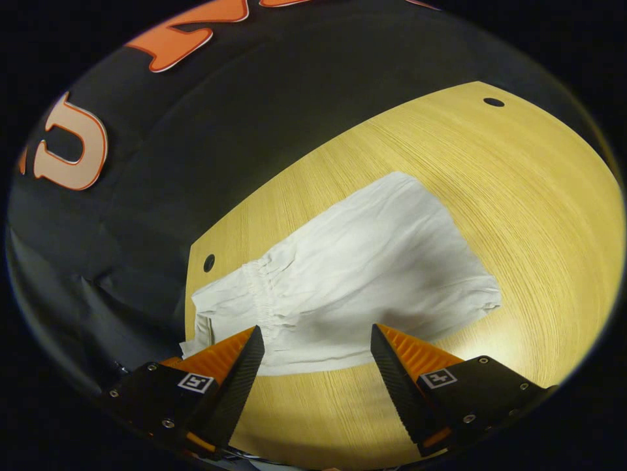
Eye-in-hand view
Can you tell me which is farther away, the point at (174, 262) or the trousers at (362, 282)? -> The point at (174, 262)
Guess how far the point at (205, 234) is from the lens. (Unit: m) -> About 0.649 m
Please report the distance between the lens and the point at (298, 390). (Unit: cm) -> About 23.5 cm
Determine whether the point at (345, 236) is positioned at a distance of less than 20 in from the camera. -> Yep
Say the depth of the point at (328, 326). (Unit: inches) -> About 9.2 in
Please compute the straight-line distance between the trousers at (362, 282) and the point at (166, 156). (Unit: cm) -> About 49.6 cm
